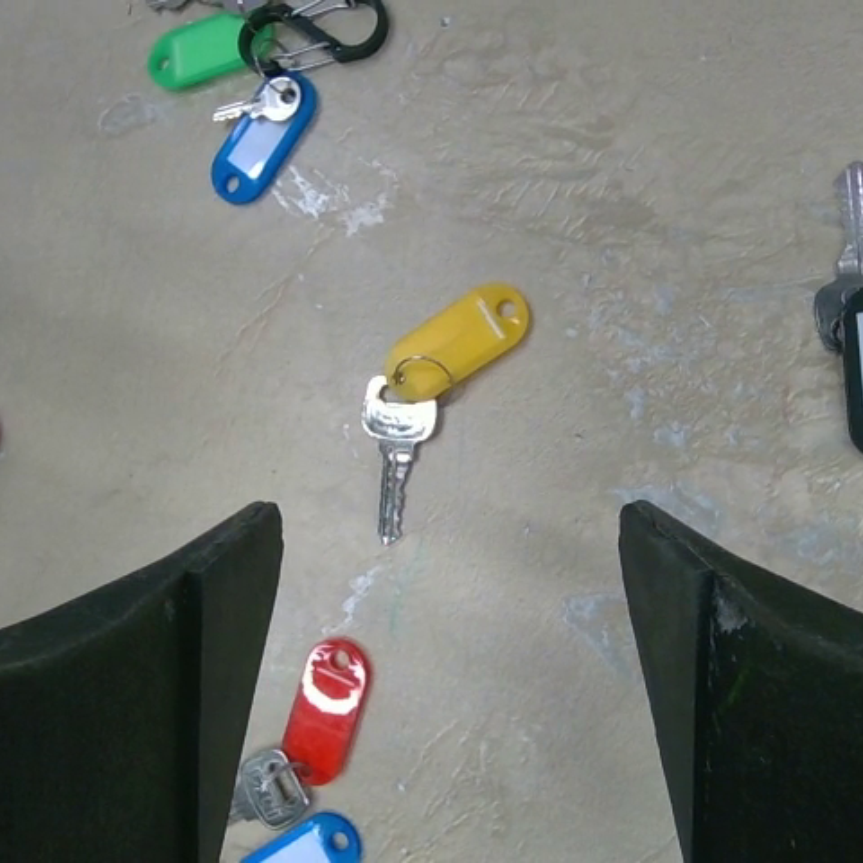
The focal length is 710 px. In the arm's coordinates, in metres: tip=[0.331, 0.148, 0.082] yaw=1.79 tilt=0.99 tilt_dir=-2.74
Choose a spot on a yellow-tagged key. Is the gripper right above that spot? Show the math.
Yellow-tagged key: pixel (484, 324)
Where the gripper would land: (509, 507)
Gap right in the picture ≈ -0.007 m
Gap up in the picture ≈ 0.056 m
Picture right, in the arm's axes = (cos(yaw), sin(yaw)) = (cos(1.79), sin(1.79)) = (-0.217, 0.976)
Picture up, in the arm's axes = (-sin(yaw), cos(yaw)) = (-0.976, -0.217)
Move = gap right × picture right + gap up × picture up = -0.007 × (-0.217, 0.976) + 0.056 × (-0.976, -0.217) = (-0.053, -0.019) m
Goal = tip + move = (0.331, 0.148) + (-0.053, -0.019) = (0.278, 0.129) m
Distance to move = √((-0.053)² + (-0.019)²) = 0.056 m
Lined up (within 0.02 m)? 0.056 ≥ 0.02, so no
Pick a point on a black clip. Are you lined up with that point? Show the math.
Black clip: pixel (320, 44)
Where the gripper would land: (509, 507)
Gap right in the picture ≈ -0.060 m
Gap up in the picture ≈ 0.153 m
Picture right, in the arm's axes = (cos(yaw), sin(yaw)) = (cos(1.79), sin(1.79)) = (-0.217, 0.976)
Picture up, in the arm's axes = (-sin(yaw), cos(yaw)) = (-0.976, -0.217)
Move = gap right × picture right + gap up × picture up = -0.060 × (-0.217, 0.976) + 0.153 × (-0.976, -0.217) = (-0.136, -0.092) m
Goal = tip + move = (0.331, 0.148) + (-0.136, -0.092) = (0.195, 0.056) m
Distance to move = √((-0.136)² + (-0.092)²) = 0.164 m
Lined up (within 0.02 m)? 0.164 ≥ 0.02, so no
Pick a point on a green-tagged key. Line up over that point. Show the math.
Green-tagged key: pixel (196, 53)
Where the gripper would land: (509, 507)
Gap right in the picture ≈ -0.107 m
Gap up in the picture ≈ 0.158 m
Picture right, in the arm's axes = (cos(yaw), sin(yaw)) = (cos(1.79), sin(1.79)) = (-0.217, 0.976)
Picture up, in the arm's axes = (-sin(yaw), cos(yaw)) = (-0.976, -0.217)
Move = gap right × picture right + gap up × picture up = -0.107 × (-0.217, 0.976) + 0.158 × (-0.976, -0.217) = (-0.131, -0.139) m
Goal = tip + move = (0.331, 0.148) + (-0.131, -0.139) = (0.200, 0.009) m
Distance to move = √((-0.131)² + (-0.139)²) = 0.191 m
Lined up before moving (within 0.02 m)? 0.191 ≥ 0.02, so no
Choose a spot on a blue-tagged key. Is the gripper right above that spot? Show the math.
Blue-tagged key: pixel (272, 117)
Where the gripper would land: (509, 507)
Gap right in the picture ≈ -0.078 m
Gap up in the picture ≈ 0.131 m
Picture right, in the arm's axes = (cos(yaw), sin(yaw)) = (cos(1.79), sin(1.79)) = (-0.217, 0.976)
Picture up, in the arm's axes = (-sin(yaw), cos(yaw)) = (-0.976, -0.217)
Move = gap right × picture right + gap up × picture up = -0.078 × (-0.217, 0.976) + 0.131 × (-0.976, -0.217) = (-0.111, -0.105) m
Goal = tip + move = (0.331, 0.148) + (-0.111, -0.105) = (0.220, 0.043) m
Distance to move = √((-0.111)² + (-0.105)²) = 0.153 m
Lined up (within 0.02 m)? 0.153 ≥ 0.02, so no
